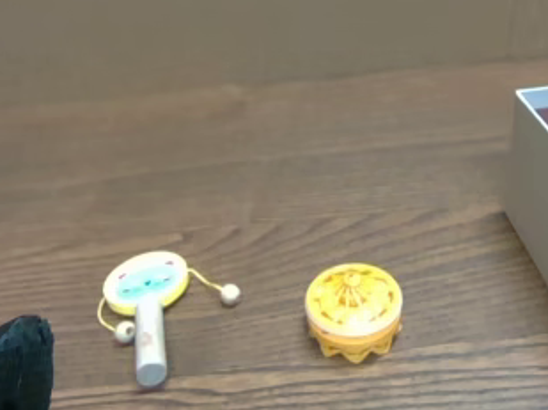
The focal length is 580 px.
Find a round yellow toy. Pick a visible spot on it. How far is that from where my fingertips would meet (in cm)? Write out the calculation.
Where the fingertips would meet: at (330, 346), depth ~ 9.5 cm
Round yellow toy: at (353, 300), depth ~ 30.5 cm
Forward = object depth - fingertip depth = 30.5 - 9.5 = 21.0 cm
Right of the fingertips ~ 1.0 cm
Down from the fingertips ~ 5.0 cm
Straight-line distance = sqrt(forward**2 + right**2 + down**2) = sqrt(21.0**2 + 1.0**2 + 5.0**2) = 21.6 cm
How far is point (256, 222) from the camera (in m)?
0.407
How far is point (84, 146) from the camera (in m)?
0.524
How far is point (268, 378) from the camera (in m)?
0.291
